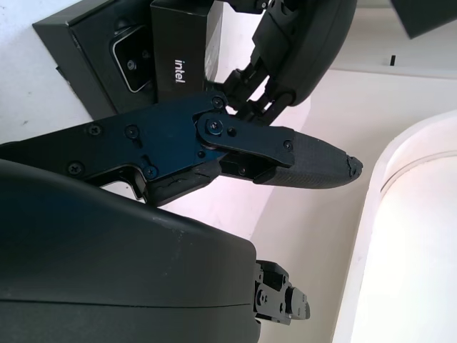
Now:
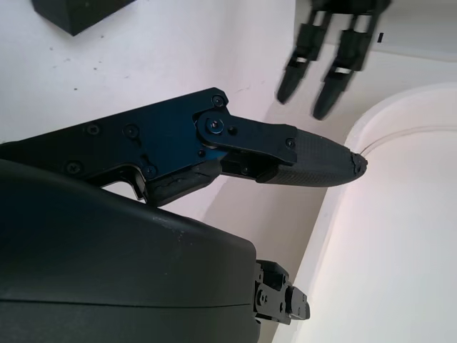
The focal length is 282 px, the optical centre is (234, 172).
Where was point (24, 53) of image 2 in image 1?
hidden
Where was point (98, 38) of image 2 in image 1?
hidden
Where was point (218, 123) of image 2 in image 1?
on the gripper
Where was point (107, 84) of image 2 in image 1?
hidden
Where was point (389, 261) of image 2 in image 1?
[444, 303]
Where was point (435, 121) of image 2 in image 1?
out of view
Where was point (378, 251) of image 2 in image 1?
[428, 291]
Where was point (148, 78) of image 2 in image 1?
hidden
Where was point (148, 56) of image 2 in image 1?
hidden
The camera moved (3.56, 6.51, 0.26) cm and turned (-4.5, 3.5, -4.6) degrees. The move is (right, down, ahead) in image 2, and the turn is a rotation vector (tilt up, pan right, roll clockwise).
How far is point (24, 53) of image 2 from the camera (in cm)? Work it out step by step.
Same point in image 1: hidden, so can't triangulate
Depth ≈ 24.8 cm
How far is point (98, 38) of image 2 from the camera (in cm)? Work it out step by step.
Same point in image 1: hidden, so can't triangulate
Depth ≈ 30.3 cm
